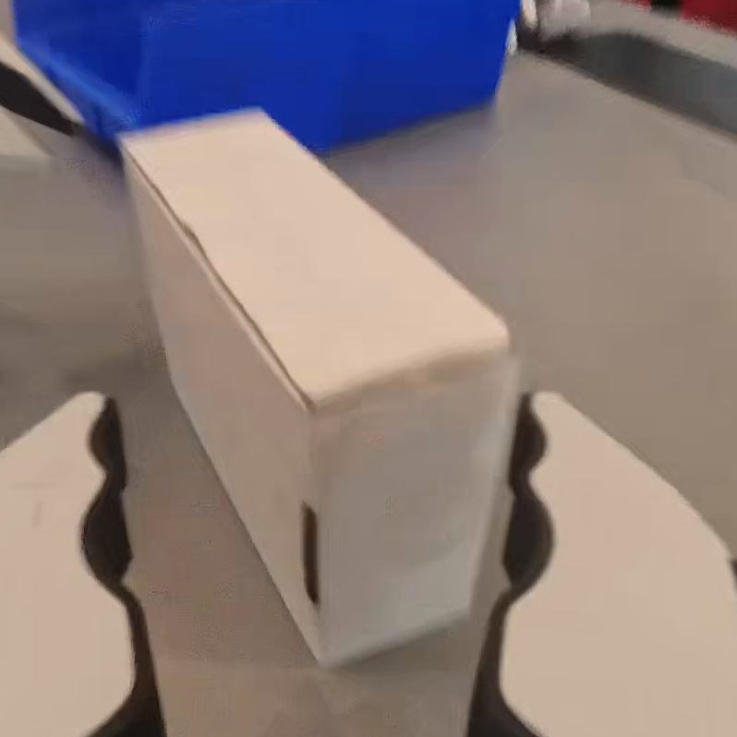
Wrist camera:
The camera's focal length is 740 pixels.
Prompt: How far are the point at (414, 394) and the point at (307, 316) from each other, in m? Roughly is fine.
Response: about 0.03 m

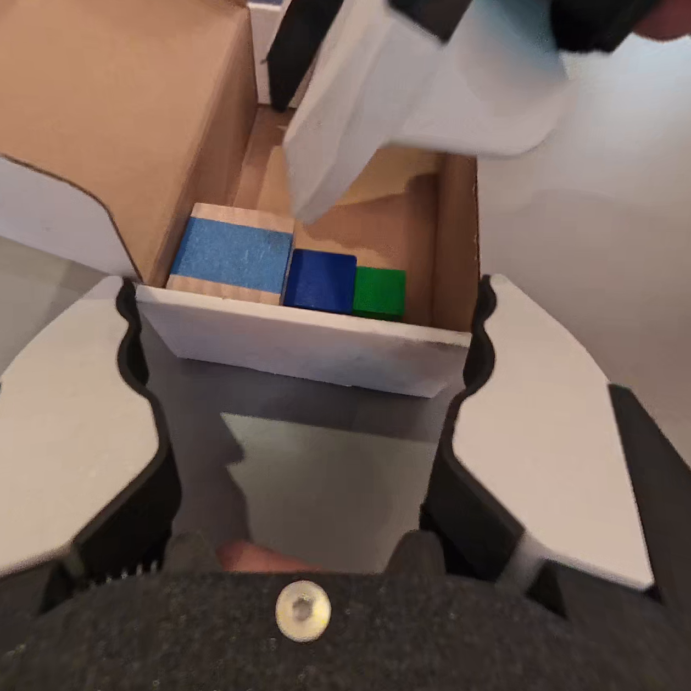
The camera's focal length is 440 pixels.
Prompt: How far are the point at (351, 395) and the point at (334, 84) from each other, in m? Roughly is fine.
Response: about 0.12 m

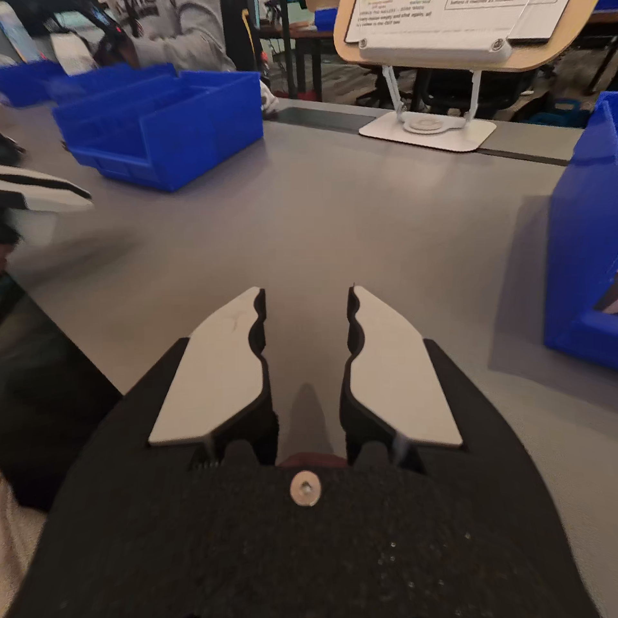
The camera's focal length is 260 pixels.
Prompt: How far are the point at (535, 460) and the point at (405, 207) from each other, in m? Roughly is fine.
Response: about 0.29 m

